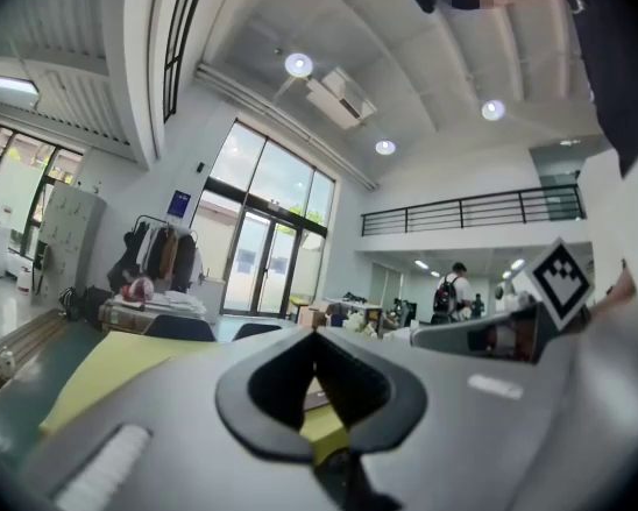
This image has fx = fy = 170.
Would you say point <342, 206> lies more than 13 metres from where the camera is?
No.
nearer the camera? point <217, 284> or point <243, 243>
Point <217, 284>.
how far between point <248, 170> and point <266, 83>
About 2.44 metres.
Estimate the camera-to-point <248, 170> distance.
About 3.62 metres.
